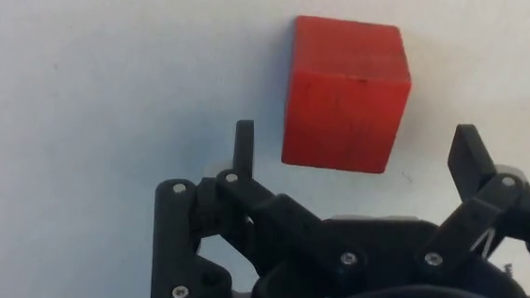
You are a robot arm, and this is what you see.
What is the distance between the camera and the cube at x=346, y=91, in meters?
0.235 meters

What would you say the width of the cube at x=346, y=91 is, in meters?
0.049 meters

